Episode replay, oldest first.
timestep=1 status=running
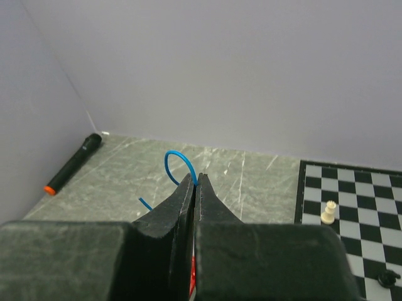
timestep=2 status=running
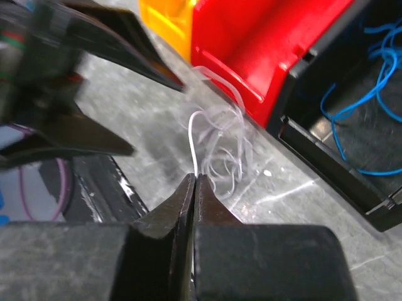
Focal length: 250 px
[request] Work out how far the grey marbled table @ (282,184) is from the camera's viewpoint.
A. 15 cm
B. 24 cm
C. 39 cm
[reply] B
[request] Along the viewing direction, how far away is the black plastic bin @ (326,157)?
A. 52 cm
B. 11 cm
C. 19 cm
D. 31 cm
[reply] C
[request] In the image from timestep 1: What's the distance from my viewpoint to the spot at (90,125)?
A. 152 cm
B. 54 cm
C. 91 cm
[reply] C
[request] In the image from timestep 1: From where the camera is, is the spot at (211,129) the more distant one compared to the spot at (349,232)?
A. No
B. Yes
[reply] B
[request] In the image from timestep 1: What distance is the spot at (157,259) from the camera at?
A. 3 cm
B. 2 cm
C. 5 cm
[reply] C
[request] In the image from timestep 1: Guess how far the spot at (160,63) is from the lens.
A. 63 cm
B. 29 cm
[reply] A
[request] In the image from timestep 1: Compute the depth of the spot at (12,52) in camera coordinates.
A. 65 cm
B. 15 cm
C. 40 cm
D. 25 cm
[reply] A
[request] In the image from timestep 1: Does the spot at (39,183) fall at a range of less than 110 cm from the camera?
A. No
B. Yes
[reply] B
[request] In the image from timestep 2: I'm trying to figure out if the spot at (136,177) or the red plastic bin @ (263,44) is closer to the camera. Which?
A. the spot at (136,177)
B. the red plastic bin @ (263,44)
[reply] B
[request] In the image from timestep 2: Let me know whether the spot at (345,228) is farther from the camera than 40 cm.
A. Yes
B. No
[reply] B
